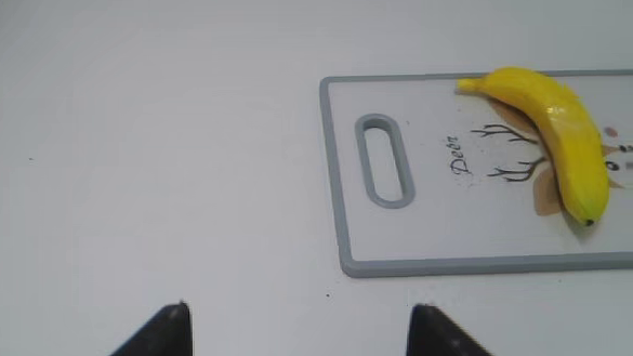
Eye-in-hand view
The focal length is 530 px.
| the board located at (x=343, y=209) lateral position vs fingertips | right: 0.04 metres |
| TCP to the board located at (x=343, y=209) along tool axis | 0.30 metres |
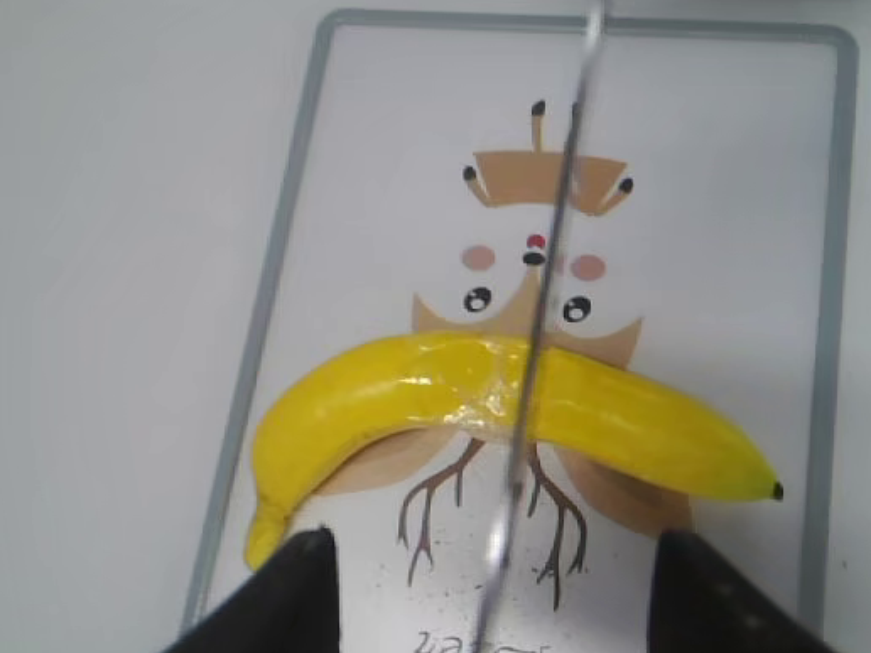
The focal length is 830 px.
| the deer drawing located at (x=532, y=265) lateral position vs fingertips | right: 0.02 metres |
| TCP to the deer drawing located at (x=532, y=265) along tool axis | 0.23 metres |
